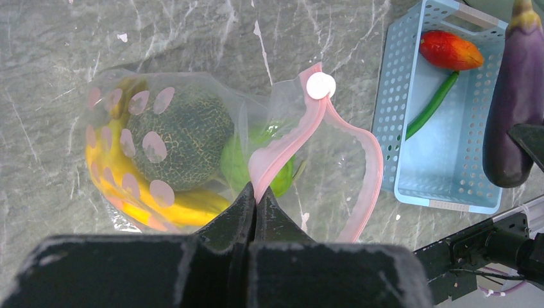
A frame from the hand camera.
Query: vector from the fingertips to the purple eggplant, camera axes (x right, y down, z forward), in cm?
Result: (26.4, -6.8, 13.8)
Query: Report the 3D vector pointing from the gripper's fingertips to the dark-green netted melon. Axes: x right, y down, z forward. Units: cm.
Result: (-6.6, -4.4, 10.8)
